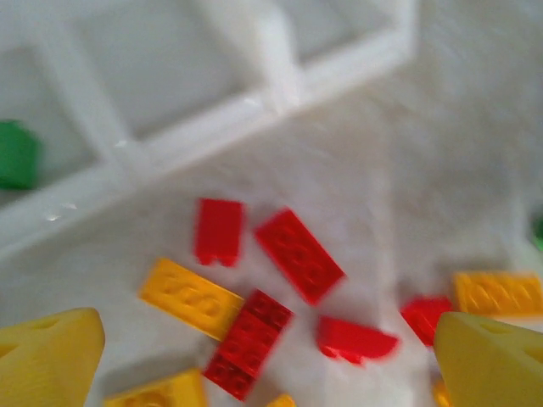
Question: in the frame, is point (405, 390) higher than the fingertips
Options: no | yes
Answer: no

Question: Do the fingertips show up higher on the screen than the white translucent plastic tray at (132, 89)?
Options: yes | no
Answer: no

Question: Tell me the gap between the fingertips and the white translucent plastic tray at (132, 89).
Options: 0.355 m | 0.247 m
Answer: 0.247 m

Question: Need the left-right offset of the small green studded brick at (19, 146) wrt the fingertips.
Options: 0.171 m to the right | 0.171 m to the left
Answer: 0.171 m to the left

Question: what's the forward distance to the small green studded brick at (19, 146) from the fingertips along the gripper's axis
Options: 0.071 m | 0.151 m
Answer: 0.151 m

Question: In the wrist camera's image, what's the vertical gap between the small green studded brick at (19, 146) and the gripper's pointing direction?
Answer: 0.010 m up.

